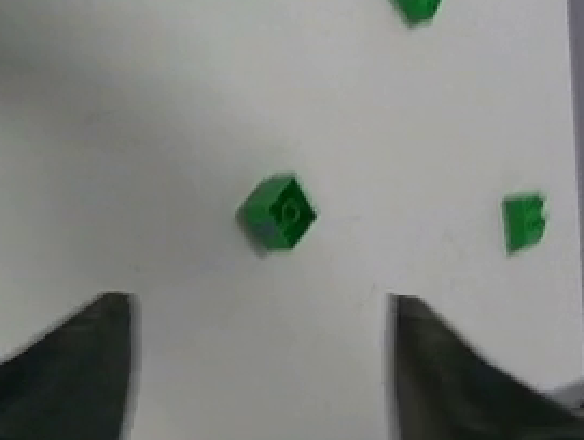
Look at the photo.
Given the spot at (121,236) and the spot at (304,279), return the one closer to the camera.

The spot at (121,236).

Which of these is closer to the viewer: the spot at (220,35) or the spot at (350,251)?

The spot at (220,35).

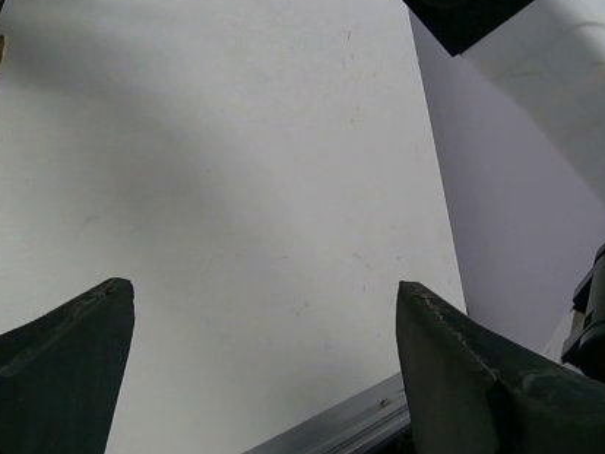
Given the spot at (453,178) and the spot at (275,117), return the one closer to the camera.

The spot at (275,117).

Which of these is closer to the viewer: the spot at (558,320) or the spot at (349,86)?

The spot at (349,86).

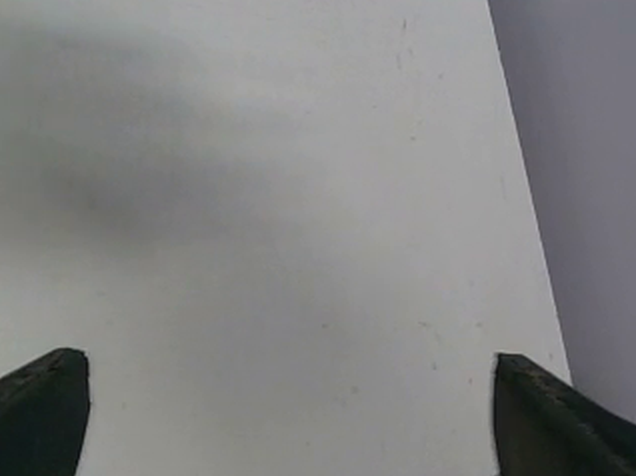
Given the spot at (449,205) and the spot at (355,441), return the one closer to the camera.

The spot at (355,441).

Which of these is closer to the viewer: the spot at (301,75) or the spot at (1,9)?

The spot at (1,9).

